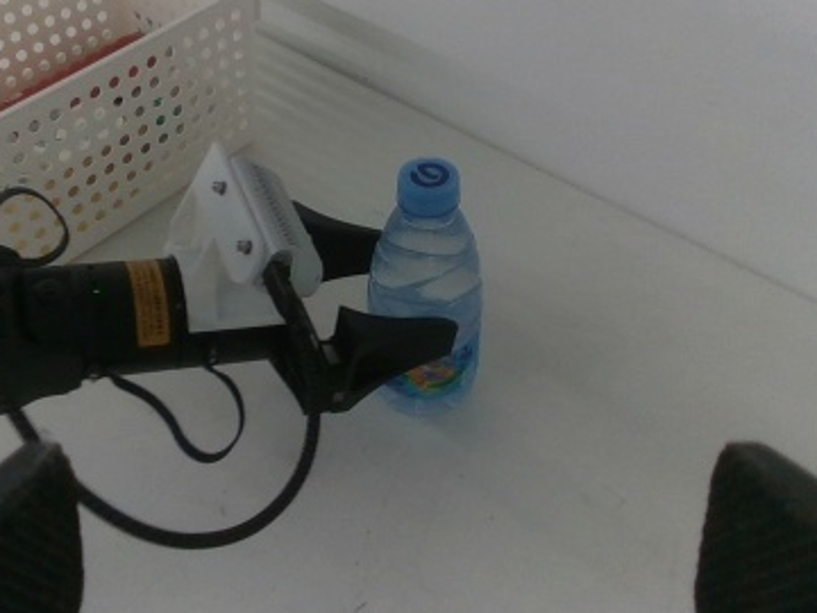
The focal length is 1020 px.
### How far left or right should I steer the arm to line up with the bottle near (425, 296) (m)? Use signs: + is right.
0.038

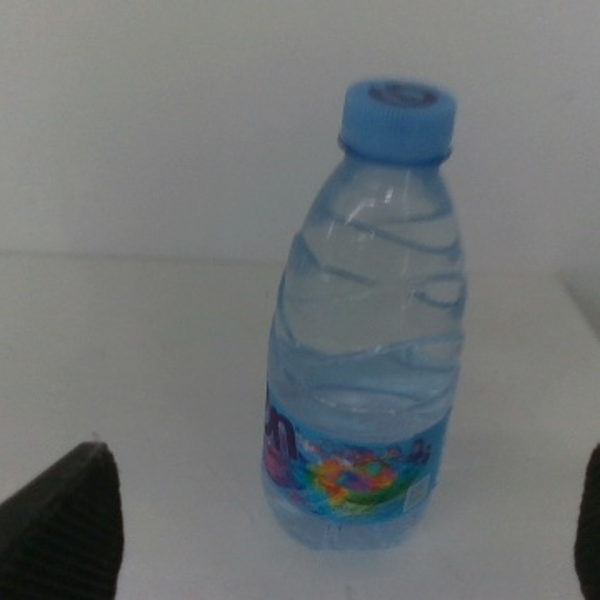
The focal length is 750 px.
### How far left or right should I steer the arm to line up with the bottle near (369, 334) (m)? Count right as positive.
0.011

